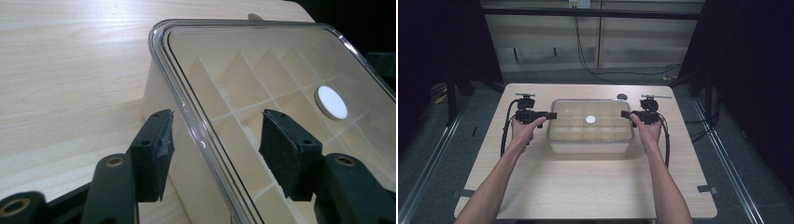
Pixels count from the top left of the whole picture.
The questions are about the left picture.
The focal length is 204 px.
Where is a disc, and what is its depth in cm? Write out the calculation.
Pixel: (332, 103)
Edges: (316, 89), (345, 118)
Size in the image = sqrt((345 - 316)^2 + (118 - 89)^2) = 41 px
Real size ≈ 3.7 cm
Distance from the camera = focal length * real size / size in the image = 204 * 3.7 / 41 = 18.4 cm
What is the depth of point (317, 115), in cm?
22.3
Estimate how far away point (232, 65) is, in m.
0.233
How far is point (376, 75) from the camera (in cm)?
26.3
